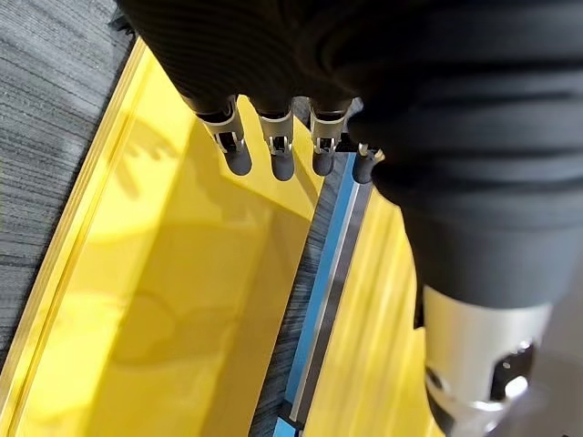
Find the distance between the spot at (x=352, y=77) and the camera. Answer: Maybe 5.6 centimetres.
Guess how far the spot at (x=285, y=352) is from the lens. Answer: 81.7 centimetres or so.
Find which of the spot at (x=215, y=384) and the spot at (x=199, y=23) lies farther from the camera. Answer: Looks like the spot at (x=215, y=384).
